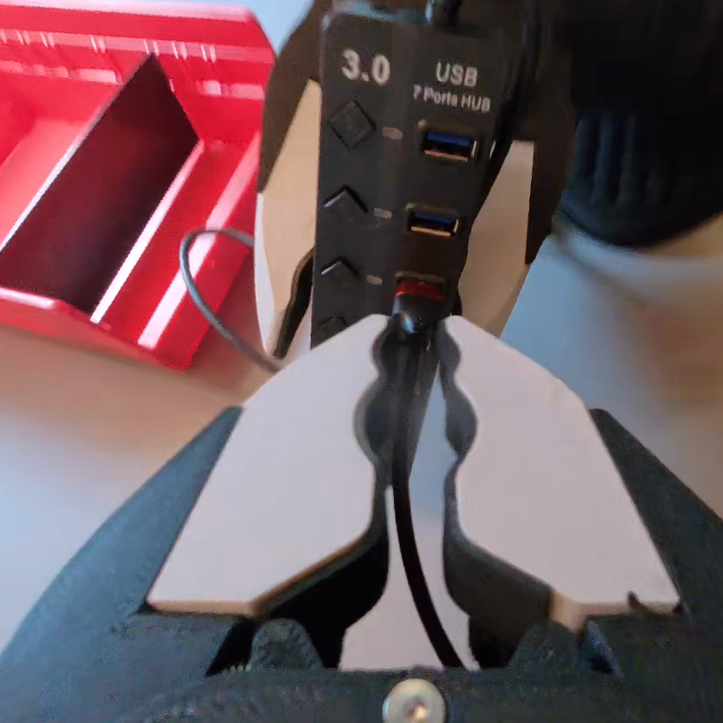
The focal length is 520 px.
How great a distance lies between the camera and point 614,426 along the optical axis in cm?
8.7

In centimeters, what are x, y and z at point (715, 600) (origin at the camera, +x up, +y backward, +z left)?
(-3.0, -6.0, -4.4)

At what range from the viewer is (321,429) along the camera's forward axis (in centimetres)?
9.1

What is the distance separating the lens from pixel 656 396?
26.8 cm

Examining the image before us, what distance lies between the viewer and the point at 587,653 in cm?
6.1

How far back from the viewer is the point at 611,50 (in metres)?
0.26

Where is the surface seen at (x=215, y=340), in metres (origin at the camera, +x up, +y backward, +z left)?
(0.015, -0.356, 0.093)

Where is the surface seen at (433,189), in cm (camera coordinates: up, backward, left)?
(4.7, -13.9, -2.1)

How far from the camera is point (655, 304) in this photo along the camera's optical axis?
0.29 metres

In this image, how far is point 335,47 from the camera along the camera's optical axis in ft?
0.41

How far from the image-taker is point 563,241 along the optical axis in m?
0.32

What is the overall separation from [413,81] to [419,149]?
1.6 cm

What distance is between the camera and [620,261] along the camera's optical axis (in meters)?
0.30

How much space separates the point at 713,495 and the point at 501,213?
18.8cm
